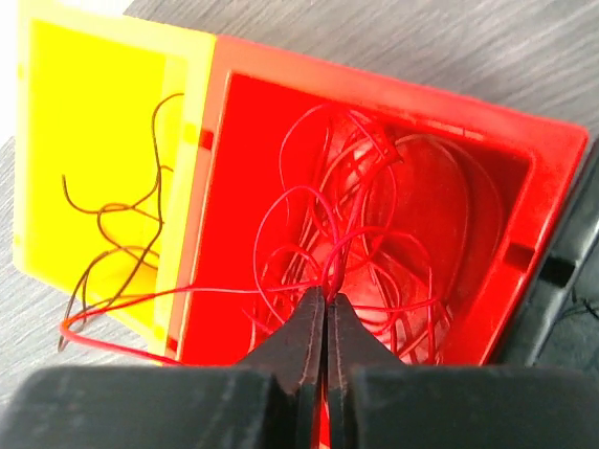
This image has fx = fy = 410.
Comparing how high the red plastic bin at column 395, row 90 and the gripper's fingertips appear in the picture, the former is higher.
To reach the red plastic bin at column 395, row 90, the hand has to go right.
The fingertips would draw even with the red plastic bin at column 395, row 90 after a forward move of 25 mm.
